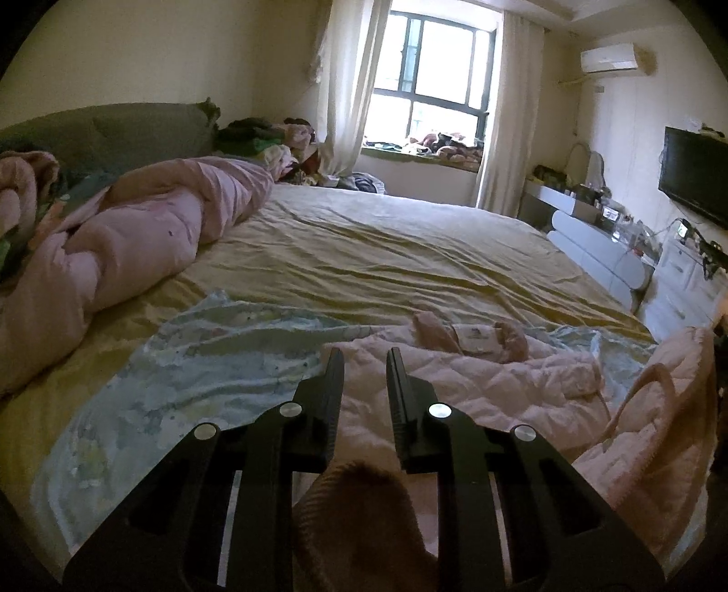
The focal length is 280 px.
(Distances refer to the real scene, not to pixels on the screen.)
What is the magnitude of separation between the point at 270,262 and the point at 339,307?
269 mm

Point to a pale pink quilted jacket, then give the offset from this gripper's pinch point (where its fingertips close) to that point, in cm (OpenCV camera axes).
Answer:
(478, 387), offset (15.2, 9.5, 20.4)

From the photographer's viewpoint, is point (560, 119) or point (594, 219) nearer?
point (594, 219)

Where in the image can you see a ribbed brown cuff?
[359,514]

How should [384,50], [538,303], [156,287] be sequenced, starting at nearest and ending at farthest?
[156,287]
[538,303]
[384,50]

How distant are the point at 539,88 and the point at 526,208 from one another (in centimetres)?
132.9

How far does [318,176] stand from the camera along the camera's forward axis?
2.138 m

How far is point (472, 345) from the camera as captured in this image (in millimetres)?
469

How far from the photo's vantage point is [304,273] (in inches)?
27.46

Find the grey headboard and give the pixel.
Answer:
[113,132]

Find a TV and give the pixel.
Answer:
(696,181)

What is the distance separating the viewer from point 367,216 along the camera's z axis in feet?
3.862

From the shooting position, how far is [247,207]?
96.2 centimetres

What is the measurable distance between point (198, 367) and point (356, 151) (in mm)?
2348

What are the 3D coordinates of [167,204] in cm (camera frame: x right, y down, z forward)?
(-49.9, -21.8, 56.1)

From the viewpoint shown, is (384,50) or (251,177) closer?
(251,177)

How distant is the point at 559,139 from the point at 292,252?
2.983m

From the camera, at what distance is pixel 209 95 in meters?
1.526

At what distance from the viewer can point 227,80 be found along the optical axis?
1.664 metres

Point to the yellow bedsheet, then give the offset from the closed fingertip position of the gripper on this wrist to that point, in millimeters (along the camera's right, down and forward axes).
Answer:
(387,246), offset (77, -178, 772)

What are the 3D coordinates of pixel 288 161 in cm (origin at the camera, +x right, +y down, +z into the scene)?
(-51.7, -87.6, 172.9)

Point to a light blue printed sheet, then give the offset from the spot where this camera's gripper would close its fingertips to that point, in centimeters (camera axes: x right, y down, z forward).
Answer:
(191, 364), offset (-29.1, 9.1, 26.6)

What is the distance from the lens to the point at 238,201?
83.8cm
